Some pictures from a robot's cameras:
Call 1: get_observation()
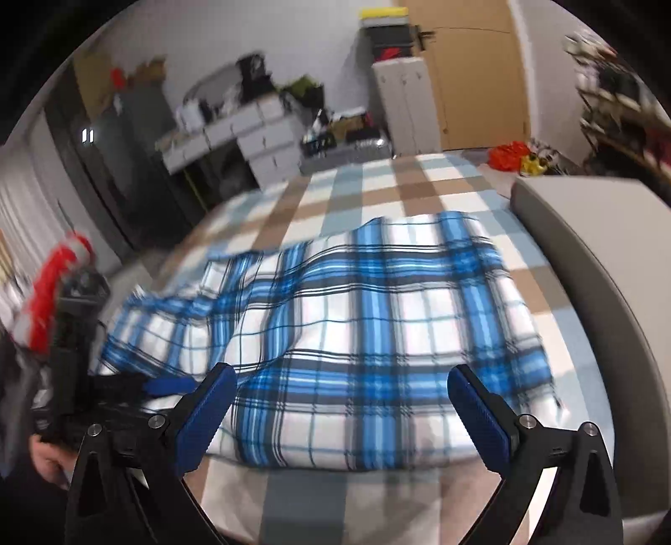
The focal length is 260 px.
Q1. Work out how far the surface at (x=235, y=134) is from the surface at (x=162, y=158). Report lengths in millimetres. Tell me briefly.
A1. Around 546 mm.

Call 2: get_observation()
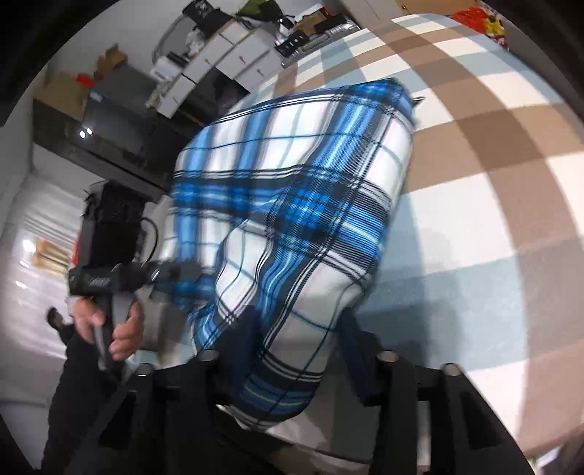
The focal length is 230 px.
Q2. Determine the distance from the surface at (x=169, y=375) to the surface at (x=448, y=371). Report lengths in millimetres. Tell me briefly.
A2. 105 mm

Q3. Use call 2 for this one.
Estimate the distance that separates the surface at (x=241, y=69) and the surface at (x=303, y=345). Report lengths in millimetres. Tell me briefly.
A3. Roughly 1556 mm.

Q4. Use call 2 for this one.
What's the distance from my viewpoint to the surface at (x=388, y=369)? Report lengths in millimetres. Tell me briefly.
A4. Roughly 68 mm.

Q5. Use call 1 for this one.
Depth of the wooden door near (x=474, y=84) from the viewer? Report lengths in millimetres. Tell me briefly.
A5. 1241 mm.

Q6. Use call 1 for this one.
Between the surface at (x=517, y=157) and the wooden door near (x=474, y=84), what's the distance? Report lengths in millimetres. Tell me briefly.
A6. My estimate is 694 mm.

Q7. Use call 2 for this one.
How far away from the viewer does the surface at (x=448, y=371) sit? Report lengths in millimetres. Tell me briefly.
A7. Looks like 61 mm.

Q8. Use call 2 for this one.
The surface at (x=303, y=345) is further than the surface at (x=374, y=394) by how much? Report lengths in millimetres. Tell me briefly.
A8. Around 58 mm, I think.

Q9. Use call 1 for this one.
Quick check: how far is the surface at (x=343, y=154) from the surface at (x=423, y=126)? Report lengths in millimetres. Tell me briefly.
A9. About 498 mm.

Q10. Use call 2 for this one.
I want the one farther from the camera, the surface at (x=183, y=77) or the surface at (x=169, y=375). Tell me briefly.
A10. The surface at (x=183, y=77) is the more distant one.

